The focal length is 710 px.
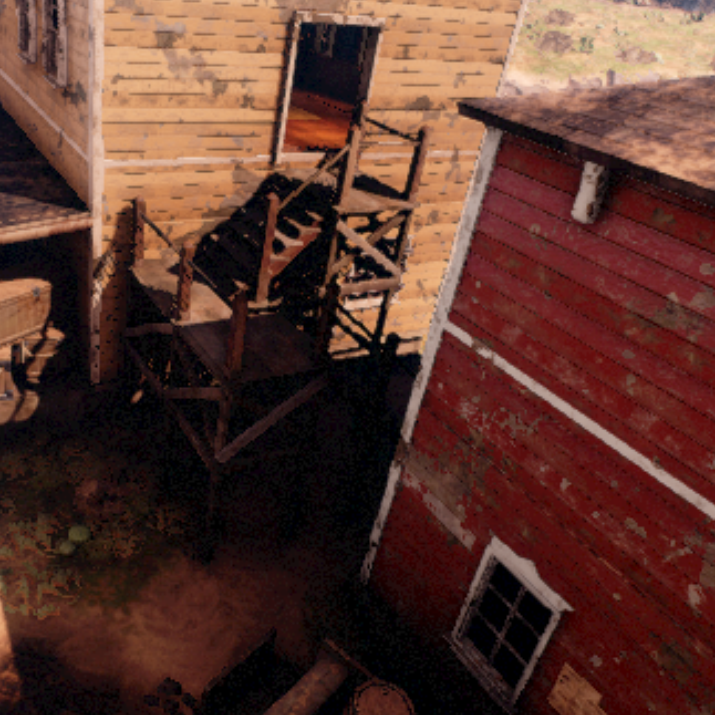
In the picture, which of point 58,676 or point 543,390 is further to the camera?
point 58,676

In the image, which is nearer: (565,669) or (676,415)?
(676,415)

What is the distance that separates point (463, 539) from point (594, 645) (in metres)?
1.62

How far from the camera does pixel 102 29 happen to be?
941 cm

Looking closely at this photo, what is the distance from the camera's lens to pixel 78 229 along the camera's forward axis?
34.8 ft

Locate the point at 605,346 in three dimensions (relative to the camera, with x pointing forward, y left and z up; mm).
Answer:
(6214, -1933, 83)

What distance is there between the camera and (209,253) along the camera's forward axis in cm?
1161

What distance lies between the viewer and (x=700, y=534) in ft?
19.2

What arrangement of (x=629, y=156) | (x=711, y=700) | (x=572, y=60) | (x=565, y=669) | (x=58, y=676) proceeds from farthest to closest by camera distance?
1. (x=572, y=60)
2. (x=58, y=676)
3. (x=565, y=669)
4. (x=711, y=700)
5. (x=629, y=156)

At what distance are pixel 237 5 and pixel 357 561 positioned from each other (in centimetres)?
869

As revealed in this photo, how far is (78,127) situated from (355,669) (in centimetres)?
875

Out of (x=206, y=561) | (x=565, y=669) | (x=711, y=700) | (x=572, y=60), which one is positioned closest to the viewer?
(x=711, y=700)

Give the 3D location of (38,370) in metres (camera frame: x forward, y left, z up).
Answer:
(11.94, 5.77, -0.25)

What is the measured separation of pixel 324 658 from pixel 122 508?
4.66 metres

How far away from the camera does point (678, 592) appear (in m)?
6.04

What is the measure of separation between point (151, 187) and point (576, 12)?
2943 cm

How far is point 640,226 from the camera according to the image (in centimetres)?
584

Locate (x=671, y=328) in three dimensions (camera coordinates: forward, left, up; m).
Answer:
(5.75, -2.25, 0.21)

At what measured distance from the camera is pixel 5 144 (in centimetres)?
1301

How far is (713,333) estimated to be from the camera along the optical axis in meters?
5.53

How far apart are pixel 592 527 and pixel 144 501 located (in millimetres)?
7235

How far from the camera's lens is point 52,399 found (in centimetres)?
1185
